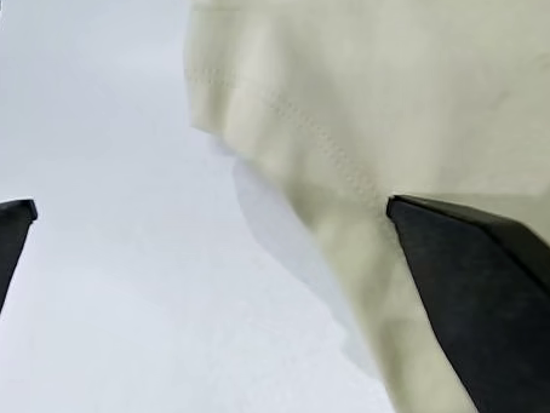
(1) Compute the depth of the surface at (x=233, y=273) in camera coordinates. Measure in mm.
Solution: 138 mm
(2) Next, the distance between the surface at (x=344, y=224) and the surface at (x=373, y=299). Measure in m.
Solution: 0.022 m
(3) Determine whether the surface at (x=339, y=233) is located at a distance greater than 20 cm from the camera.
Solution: nope
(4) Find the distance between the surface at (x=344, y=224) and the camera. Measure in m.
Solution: 0.107 m
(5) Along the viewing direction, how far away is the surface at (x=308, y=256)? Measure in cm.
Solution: 11.6 cm
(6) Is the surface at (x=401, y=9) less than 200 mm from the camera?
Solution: yep
